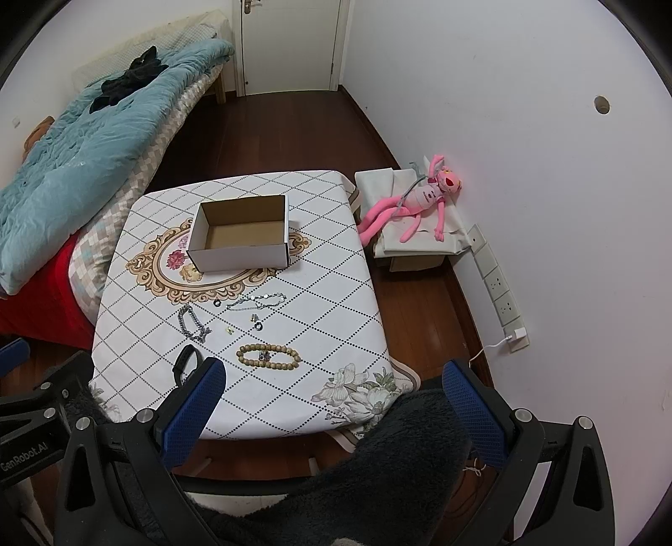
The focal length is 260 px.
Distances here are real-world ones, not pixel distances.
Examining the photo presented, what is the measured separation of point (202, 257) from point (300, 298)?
0.618 ft

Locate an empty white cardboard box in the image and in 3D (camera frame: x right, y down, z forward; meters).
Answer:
(242, 233), at (-0.184, -0.104, 0.490)

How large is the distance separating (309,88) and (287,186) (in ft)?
6.654

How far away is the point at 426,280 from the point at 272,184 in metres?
0.710

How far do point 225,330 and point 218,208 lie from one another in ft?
0.794

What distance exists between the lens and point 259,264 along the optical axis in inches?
17.72

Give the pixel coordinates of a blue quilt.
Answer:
[80, 151]

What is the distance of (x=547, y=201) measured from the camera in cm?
46.5

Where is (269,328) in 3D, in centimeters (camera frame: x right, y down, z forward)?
(-10.6, 6.9, 40.9)

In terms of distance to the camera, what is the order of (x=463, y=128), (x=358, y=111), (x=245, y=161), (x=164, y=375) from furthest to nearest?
(x=358, y=111) > (x=245, y=161) > (x=463, y=128) > (x=164, y=375)

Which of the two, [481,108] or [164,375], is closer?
[164,375]

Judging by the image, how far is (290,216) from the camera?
1.721ft

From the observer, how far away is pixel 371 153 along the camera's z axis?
1420mm

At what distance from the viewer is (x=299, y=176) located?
59.0 cm

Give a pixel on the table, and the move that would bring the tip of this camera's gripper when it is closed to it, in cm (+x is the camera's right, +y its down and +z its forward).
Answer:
[336, 294], offset (0.3, -2.1, 32.0)

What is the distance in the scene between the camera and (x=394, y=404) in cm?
37.8

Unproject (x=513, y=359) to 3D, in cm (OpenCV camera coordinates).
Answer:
(56.7, 23.4, 65.2)

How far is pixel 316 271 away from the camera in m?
0.468

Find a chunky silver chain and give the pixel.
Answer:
[193,322]

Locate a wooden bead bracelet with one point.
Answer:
(268, 356)

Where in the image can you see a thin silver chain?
[256, 301]

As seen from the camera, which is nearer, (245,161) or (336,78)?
(245,161)

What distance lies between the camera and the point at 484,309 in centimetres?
78.4
